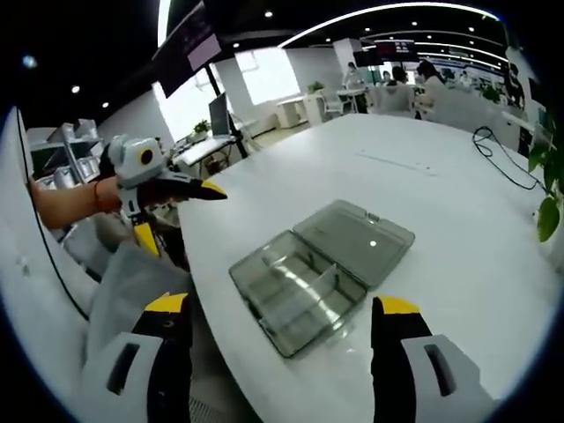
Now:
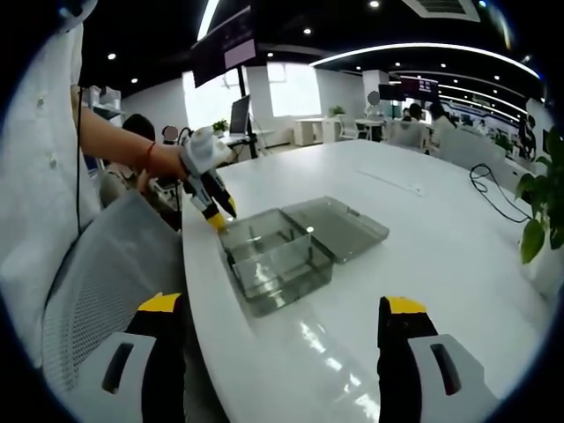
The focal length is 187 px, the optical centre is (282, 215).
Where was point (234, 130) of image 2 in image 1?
[217, 132]
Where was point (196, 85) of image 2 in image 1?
[167, 95]
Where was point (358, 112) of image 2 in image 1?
[337, 83]
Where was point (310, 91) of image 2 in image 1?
[285, 72]
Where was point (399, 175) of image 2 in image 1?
[403, 152]
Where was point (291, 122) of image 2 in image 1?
[272, 107]
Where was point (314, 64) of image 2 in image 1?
[282, 45]
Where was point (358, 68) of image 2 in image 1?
[327, 40]
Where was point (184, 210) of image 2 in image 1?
[185, 238]
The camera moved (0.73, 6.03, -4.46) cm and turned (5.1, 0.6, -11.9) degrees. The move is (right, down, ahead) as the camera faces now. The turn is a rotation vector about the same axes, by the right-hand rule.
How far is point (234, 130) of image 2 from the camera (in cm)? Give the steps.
Match in image 1: (217, 132)
Lens distortion: too large to triangulate
Depth ≈ 102.3 cm
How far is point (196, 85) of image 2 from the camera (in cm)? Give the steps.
Match in image 1: (167, 95)
Lens distortion: too large to triangulate
Depth ≈ 91.7 cm
